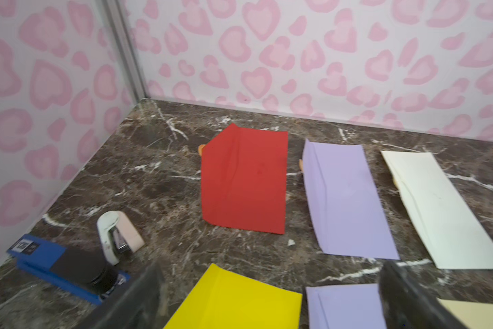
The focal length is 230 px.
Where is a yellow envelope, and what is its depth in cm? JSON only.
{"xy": [235, 311], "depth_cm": 27.1}
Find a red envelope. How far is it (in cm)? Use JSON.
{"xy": [245, 155], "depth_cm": 44.2}
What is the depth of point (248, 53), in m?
0.50
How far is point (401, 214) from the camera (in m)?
0.38
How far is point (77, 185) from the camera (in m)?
0.37
